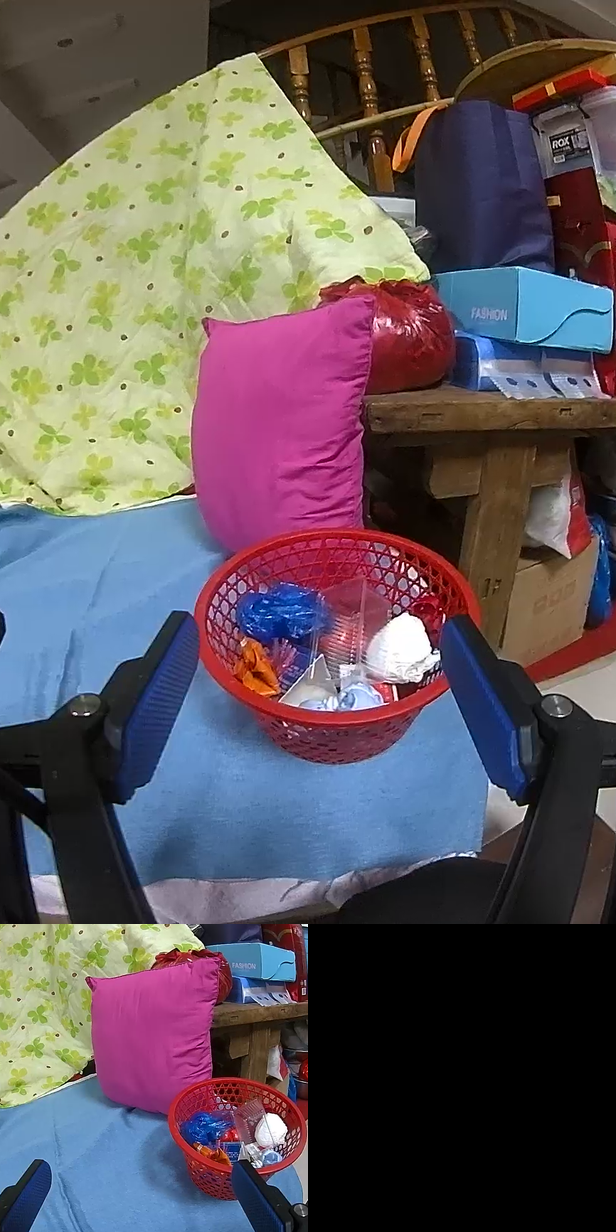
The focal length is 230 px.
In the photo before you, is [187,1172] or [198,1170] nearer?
[198,1170]

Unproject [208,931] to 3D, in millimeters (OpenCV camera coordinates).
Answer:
(195, -517, 682)

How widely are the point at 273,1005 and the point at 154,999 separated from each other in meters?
0.391

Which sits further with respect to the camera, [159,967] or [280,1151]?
[159,967]

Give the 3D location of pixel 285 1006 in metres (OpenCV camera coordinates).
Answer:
(0.427, -0.237, 0.636)

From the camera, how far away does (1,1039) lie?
0.928 m

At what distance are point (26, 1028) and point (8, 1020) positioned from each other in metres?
0.106

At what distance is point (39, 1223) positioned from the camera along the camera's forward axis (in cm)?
33.4

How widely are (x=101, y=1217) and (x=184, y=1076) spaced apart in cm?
32.7

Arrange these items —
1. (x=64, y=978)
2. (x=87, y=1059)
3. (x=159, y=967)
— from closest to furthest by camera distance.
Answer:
(x=159, y=967)
(x=64, y=978)
(x=87, y=1059)

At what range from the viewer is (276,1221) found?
0.064 meters

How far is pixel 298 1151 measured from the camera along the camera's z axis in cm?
27.8

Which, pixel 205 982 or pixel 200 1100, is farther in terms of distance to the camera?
pixel 200 1100

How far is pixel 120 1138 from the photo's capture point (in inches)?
21.24

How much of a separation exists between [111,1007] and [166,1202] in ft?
1.501

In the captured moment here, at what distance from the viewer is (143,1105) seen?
0.594 meters

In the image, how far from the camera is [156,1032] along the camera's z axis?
19.09 inches

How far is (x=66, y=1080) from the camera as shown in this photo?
985 mm

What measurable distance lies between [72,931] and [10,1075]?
671mm

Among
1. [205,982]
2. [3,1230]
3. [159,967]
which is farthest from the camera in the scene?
[159,967]

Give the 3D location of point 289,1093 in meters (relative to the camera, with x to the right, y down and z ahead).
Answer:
(0.700, 0.068, 1.043)

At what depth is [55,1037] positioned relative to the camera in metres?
1.016

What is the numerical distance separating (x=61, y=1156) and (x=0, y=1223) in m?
0.495
